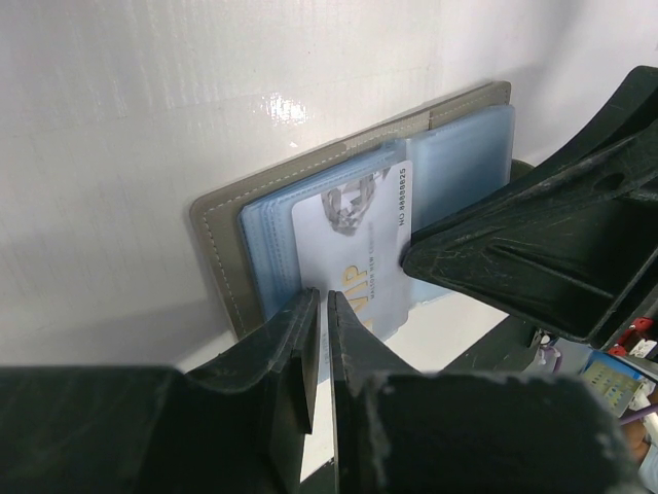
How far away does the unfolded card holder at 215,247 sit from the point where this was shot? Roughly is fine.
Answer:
0.13 m
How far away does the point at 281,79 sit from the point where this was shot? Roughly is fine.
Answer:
0.12 m
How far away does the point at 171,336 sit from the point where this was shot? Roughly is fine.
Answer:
0.13 m
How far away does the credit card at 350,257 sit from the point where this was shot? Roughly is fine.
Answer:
0.16 m
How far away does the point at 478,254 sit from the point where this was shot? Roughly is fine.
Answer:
0.17 m
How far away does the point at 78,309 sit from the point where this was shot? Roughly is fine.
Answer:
0.11 m
